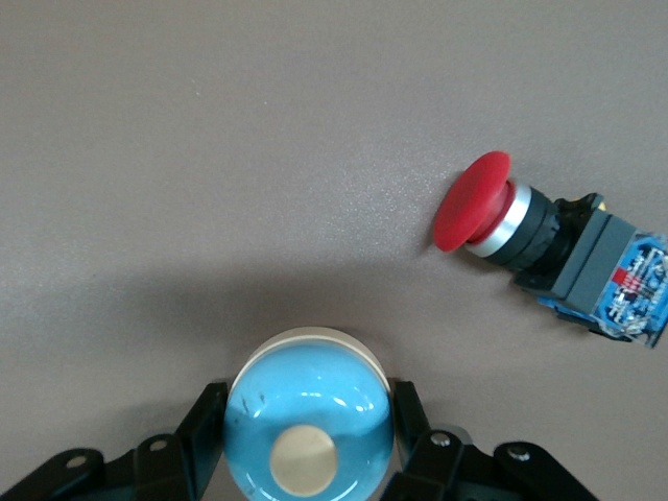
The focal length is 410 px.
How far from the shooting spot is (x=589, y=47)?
0.16 m

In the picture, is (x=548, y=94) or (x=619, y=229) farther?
(x=548, y=94)

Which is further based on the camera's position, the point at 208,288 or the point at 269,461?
the point at 208,288

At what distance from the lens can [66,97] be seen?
15.6 cm

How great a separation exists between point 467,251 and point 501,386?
2.14 inches

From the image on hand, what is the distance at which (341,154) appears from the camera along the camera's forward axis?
6.14 inches

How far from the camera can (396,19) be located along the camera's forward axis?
15.6 centimetres

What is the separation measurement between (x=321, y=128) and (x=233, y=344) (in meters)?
0.09

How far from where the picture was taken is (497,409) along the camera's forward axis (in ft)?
0.51

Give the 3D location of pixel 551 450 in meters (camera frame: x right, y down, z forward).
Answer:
(0.084, 0.077, 0.156)

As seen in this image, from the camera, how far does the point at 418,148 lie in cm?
15.6

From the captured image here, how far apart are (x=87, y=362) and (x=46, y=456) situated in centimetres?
4.0

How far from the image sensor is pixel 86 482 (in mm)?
100

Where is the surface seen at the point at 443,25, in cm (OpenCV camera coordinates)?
(4.2, -8.8, 15.6)

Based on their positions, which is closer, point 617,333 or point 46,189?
point 617,333

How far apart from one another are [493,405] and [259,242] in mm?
111

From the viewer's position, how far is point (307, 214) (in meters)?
0.16
